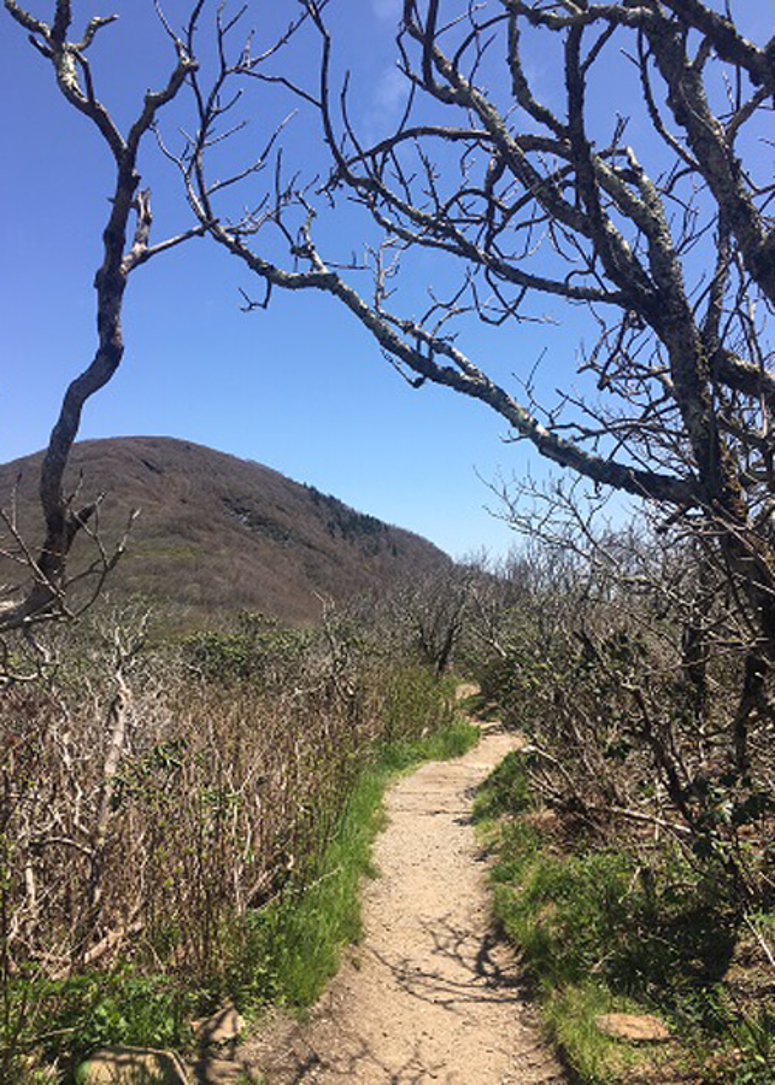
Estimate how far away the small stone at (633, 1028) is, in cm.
340.8
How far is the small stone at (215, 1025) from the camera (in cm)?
339.3
